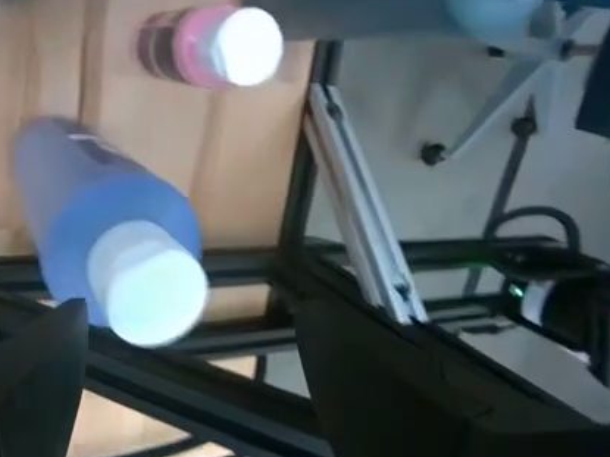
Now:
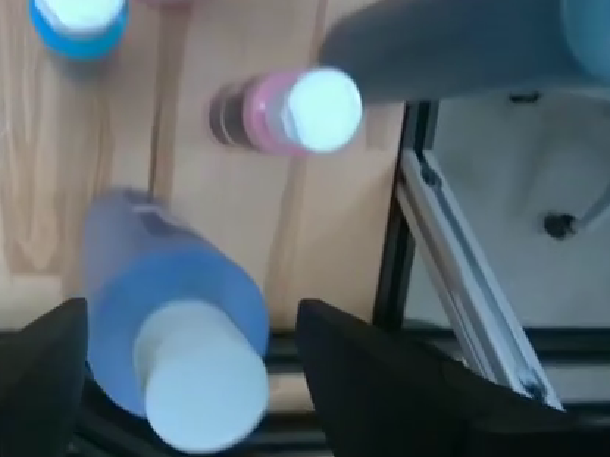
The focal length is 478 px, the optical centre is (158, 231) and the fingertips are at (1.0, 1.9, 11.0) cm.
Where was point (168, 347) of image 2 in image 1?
[119, 265]
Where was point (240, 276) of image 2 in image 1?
[177, 199]
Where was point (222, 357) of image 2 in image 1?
[167, 270]
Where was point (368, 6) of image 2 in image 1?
out of view
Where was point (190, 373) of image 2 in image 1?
[141, 286]
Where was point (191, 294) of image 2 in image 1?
[135, 216]
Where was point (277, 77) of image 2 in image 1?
[207, 12]
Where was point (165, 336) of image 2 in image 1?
[116, 255]
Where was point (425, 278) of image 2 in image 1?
[325, 200]
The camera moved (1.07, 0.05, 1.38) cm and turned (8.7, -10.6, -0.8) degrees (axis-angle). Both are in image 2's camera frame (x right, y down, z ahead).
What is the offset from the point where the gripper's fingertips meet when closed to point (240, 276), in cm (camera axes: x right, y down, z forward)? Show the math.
In image 1: (177, 199)
Lens distortion: small
Corrected for the turn = (177, 199) rotated by (-8.7, 10.6, 0.8) degrees = (267, 273)
Parallax in x = 267 - 240 = 27 px
Pixels from centre = 267 - 158 = 109 px
Depth = (focal length * move right - pixels from centre * move ahead) / parallax = (478 * 1.07 - 109 * 1.38) / 27 = (511.46 - 150.42) / 27 = 361.04 / 27 = 13.4 cm
Right of the camera = (x - centre x) * depth / focal length = (240 - 158) * 13.4 / 478 = 2.3 cm
Down from the camera = (y - centre y) * depth / focal length = (276 - 231) * 13.4 / 478 = 1.3 cm
Offset = (right, down, depth) - fingertips = (2.3, 1.3, 13.4) - (1.0, 1.9, 11.0) = (1.3, -0.6, 2.4) cm
Between the fingers? no
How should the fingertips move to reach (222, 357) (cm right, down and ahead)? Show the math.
In image 1: (167, 270)
Lens distortion: small
Corrected for the turn = (167, 270) rotated by (-8.7, 10.6, 0.8) degrees = (257, 347)
Parallax in x = 257 - 222 = 35 px
Pixels from centre = 257 - 158 = 99 px
Depth = (focal length * move right - pixels from centre * move ahead) / parallax = (478 * 1.07 - 99 * 1.38) / 35 = (511.46 - 136.62) / 35 = 374.84 / 35 = 10.7 cm
Right of the camera = (x - centre x) * depth / focal length = (222 - 158) * 10.7 / 478 = 1.4 cm
Down from the camera = (y - centre y) * depth / focal length = (357 - 231) * 10.7 / 478 = 2.8 cm
Offset = (right, down, depth) - fingertips = (1.4, 2.8, 10.7) - (1.0, 1.9, 11.0) = (0.4, 0.9, -0.3) cm
Between the fingers? yes
